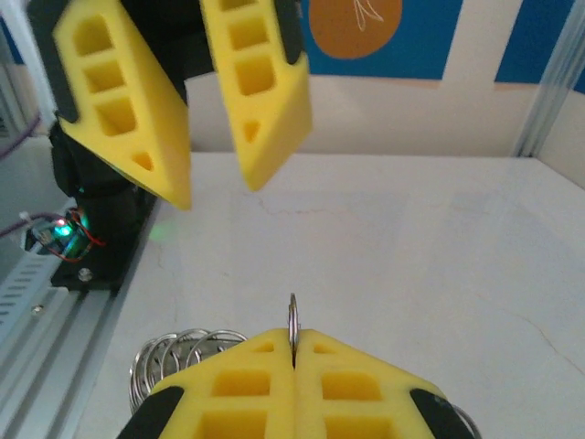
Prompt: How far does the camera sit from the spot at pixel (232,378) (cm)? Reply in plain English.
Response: In this image, the depth of the spot at pixel (232,378) is roughly 7.1 centimetres.

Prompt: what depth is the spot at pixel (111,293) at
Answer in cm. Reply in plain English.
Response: The spot at pixel (111,293) has a depth from the camera of 36.3 centimetres.

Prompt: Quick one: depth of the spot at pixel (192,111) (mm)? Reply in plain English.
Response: Looking through the camera, the spot at pixel (192,111) is about 666 millimetres away.

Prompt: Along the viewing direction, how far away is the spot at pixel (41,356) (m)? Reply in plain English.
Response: The spot at pixel (41,356) is at a depth of 0.298 metres.

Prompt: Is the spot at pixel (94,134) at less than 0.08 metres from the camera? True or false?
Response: false

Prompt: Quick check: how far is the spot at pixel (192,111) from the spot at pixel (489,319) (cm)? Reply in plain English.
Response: The distance of the spot at pixel (192,111) from the spot at pixel (489,319) is about 57.7 centimetres.

